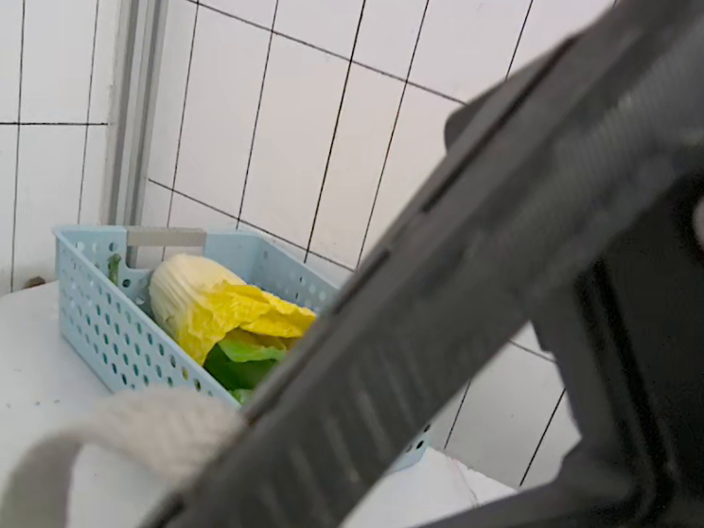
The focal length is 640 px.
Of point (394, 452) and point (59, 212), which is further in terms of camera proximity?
point (59, 212)

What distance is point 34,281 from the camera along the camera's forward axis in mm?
611

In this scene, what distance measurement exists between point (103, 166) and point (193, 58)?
0.441ft

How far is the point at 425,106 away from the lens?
1.836ft

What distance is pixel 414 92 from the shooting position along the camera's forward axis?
0.56 m

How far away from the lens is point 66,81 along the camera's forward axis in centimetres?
59.3

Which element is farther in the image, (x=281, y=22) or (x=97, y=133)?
(x=97, y=133)

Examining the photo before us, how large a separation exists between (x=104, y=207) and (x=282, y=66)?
23.1 centimetres

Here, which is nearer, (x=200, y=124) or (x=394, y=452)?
(x=394, y=452)

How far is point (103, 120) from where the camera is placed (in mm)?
645

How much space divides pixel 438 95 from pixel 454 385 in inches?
20.53

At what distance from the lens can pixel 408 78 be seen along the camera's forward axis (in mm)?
562

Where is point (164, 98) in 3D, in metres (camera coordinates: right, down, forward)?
(-0.180, -0.144, 0.654)

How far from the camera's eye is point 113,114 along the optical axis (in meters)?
0.65

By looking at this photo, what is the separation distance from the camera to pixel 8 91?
0.54m

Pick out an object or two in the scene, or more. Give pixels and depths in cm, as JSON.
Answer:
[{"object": "pale blue perforated plastic basket", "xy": [112, 337], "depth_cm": 45.1}]

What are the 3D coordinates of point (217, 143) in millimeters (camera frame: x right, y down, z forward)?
(-127, -103, 640)

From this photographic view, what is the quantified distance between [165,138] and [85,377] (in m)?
0.27
